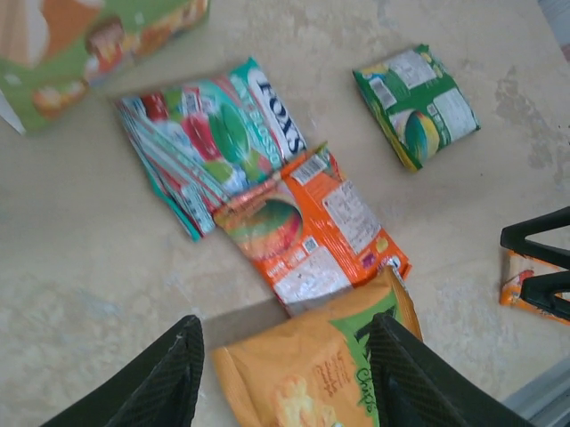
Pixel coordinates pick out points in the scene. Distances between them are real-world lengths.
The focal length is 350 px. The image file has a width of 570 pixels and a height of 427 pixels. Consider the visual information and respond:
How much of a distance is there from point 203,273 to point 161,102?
5.69 inches

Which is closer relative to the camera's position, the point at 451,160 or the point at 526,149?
the point at 451,160

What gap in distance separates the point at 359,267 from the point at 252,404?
0.478 feet

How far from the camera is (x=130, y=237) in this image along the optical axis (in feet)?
0.910

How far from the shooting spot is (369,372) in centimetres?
28.3

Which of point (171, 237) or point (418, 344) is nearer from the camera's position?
point (418, 344)

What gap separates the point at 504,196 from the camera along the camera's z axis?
0.450m

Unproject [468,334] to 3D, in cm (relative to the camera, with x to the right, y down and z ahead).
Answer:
(20.2, 13.3, 37.1)

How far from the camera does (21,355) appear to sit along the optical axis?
0.764ft

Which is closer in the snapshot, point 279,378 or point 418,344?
point 418,344

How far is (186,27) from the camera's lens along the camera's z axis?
0.303 metres

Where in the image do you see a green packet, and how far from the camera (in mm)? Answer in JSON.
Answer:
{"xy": [417, 108], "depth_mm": 392}

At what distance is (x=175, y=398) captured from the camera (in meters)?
0.079

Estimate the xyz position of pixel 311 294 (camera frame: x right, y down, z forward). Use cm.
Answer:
(2.6, 7.2, 29.9)

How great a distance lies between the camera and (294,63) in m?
0.384

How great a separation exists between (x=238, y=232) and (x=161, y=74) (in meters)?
0.169

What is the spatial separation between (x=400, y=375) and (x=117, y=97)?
0.316 m

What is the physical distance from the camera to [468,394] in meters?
0.059
